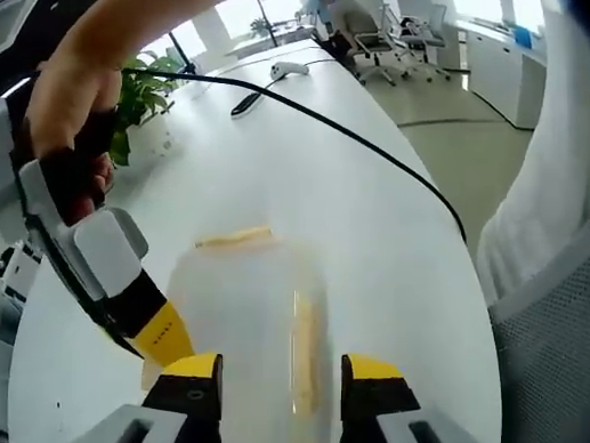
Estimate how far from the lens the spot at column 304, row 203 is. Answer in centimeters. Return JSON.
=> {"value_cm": 28.0}
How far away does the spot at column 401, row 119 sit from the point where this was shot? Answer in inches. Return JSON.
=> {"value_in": 69.3}
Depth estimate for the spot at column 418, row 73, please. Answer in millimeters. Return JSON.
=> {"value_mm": 2364}
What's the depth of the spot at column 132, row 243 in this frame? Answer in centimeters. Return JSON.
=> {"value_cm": 8.3}
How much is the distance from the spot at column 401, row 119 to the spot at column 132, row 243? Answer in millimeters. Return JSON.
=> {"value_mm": 2121}
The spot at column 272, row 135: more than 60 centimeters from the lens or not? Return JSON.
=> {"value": false}
